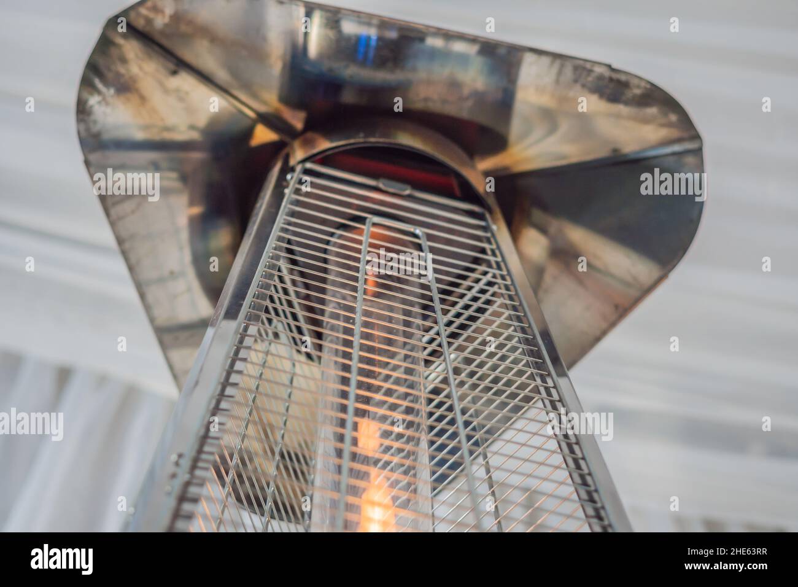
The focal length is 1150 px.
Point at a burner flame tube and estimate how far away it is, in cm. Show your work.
Position in the image: (370, 396)
Opposite edges: (368, 221), (375, 530)
Span in pixels = sqrt((375 - 368)^2 + (530 - 221)^2) = 309 px
Physical span ≈ 31.0 cm
Depth = focal length * physical span / span in pixels = 1150 * 31.0 / 309 = 115.4 cm
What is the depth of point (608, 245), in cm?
137.8
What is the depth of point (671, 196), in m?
1.330
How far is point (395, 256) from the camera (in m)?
1.269
